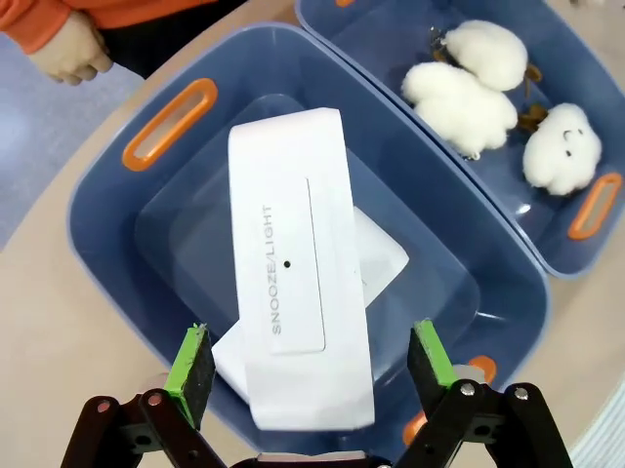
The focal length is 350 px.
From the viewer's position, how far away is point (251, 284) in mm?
171

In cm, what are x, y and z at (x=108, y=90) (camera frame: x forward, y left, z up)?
(120.0, 83.7, 61.4)

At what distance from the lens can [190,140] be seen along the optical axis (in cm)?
25.5

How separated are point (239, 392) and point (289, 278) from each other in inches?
3.39

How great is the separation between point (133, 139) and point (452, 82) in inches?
9.15

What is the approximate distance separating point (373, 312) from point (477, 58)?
8.70 inches

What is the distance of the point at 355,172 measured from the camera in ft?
0.914

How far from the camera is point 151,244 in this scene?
270 millimetres

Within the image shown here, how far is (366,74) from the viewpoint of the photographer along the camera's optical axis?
0.197m

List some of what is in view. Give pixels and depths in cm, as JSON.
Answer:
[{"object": "basket", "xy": [118, 253], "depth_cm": 23.2}]

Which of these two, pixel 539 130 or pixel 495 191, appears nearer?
pixel 539 130

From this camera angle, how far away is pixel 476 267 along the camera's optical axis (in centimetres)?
26.0

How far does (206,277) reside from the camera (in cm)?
27.1

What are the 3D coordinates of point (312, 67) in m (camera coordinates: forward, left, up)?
(0.221, 0.000, 0.116)

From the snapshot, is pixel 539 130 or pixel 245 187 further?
pixel 539 130

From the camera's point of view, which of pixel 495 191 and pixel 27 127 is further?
pixel 27 127

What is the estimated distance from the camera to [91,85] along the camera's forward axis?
1.198 meters

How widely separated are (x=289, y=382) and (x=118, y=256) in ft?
0.503
